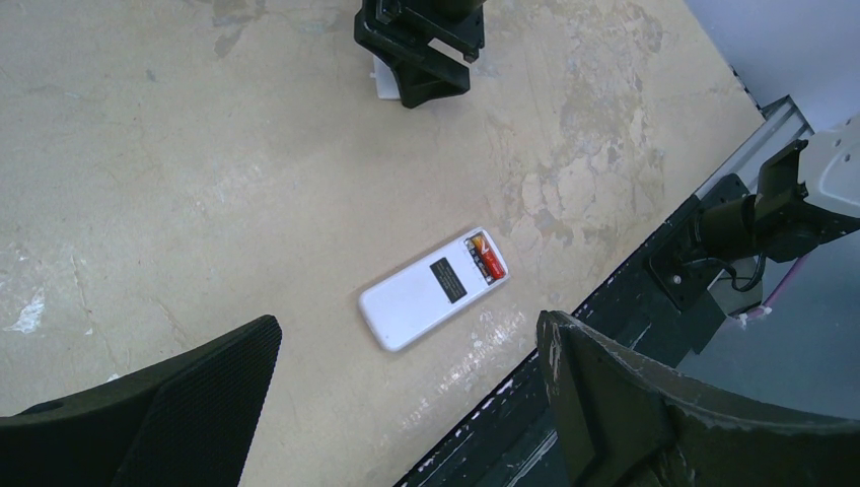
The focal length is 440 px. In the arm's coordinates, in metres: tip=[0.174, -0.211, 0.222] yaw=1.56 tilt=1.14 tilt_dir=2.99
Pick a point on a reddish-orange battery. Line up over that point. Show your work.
Reddish-orange battery: at (485, 251)
Going straight down, the gripper lands at: (341, 348)
Error right in the image ≈ 0.119 m
Error up in the image ≈ 0.086 m
Image right, in the arm's axes = (cos(yaw), sin(yaw)) = (cos(1.56), sin(1.56)) = (0.011, 1.000)
Image up, in the arm's axes = (-sin(yaw), cos(yaw)) = (-1.000, 0.011)
Move = error right · image right + error up · image up = 0.119 · (0.011, 1.000) + 0.086 · (-1.000, 0.011) = (-0.085, 0.120) m
New position = tip + move = (0.174, -0.211) + (-0.085, 0.120) = (0.089, -0.091) m
Distance to move = √((-0.085)² + 0.120²) = 0.147 m
Lined up already (within 0.02 m)? 0.147 ≥ 0.02, so no
